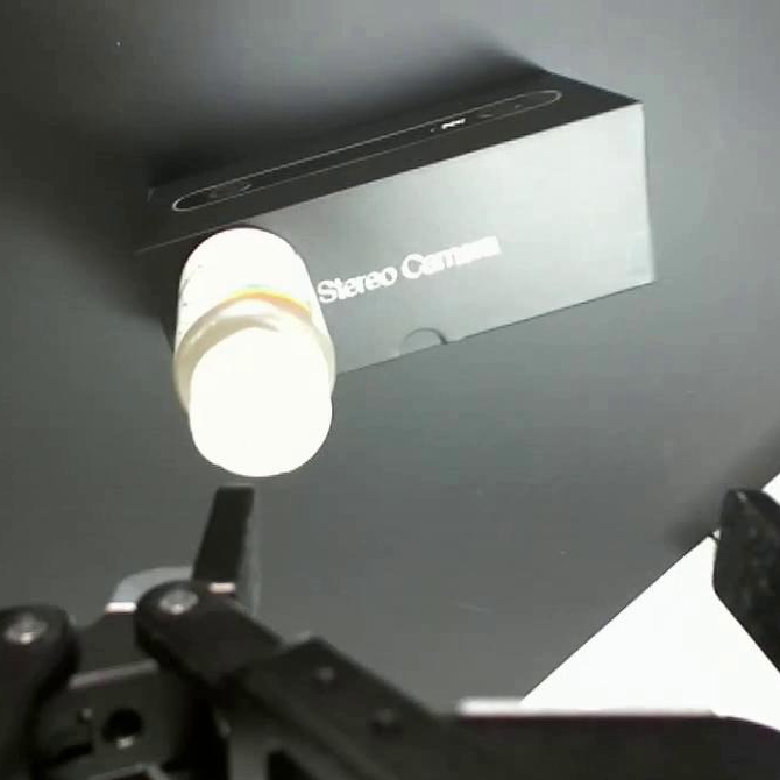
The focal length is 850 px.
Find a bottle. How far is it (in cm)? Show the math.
Location: (253, 347)
Endpoints: (175, 352), (333, 352)
Size in the image = 333 - 175 = 158 px
True size ≈ 4.9 cm
Depth = focal length · true size / size in the image = 850 · 4.9 / 158 = 26.4 cm
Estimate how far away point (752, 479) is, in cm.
55.6
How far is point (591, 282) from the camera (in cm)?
35.6
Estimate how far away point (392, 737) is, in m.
0.08
